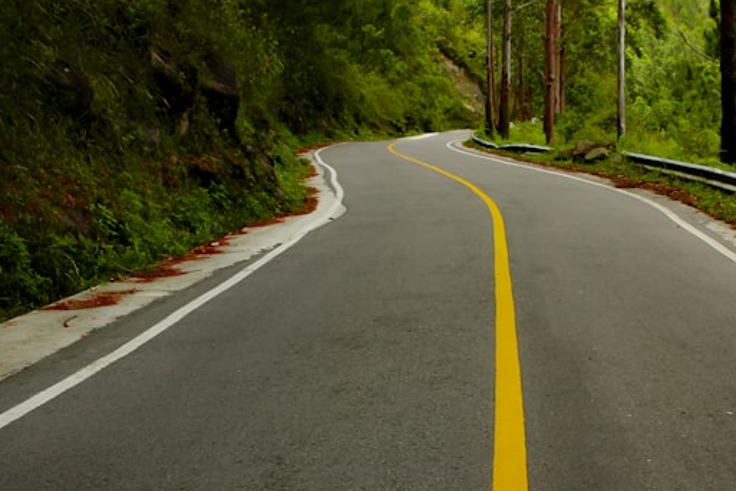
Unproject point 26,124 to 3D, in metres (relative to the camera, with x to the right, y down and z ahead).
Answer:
(-3.86, -1.41, 10.35)

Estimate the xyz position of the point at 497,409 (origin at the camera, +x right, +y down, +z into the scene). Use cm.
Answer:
(70, 88, 458)

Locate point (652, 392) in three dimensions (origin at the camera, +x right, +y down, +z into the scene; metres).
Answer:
(1.63, 0.85, 4.78)

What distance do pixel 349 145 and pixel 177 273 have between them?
29967mm

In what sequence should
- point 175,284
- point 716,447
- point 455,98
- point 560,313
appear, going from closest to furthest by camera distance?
point 716,447 → point 560,313 → point 175,284 → point 455,98

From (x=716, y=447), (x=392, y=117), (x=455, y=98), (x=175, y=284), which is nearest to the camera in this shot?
(x=716, y=447)

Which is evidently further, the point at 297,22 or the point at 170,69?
the point at 297,22

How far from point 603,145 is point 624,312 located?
1875cm

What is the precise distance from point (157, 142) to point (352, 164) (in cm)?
1415

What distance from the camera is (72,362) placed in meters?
6.24

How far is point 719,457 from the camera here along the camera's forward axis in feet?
12.6

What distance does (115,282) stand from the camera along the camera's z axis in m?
9.36

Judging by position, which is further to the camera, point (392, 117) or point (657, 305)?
point (392, 117)

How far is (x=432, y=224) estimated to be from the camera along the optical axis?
12.4 metres

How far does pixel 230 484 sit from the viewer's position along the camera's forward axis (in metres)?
3.89

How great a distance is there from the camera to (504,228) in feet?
38.3

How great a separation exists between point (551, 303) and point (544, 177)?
544 inches

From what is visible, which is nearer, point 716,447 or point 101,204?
point 716,447

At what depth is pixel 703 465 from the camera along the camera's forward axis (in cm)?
375

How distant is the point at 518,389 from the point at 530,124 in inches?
1660

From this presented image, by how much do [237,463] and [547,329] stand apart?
2.92 meters

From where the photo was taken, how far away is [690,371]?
516 cm

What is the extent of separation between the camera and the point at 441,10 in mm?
64590
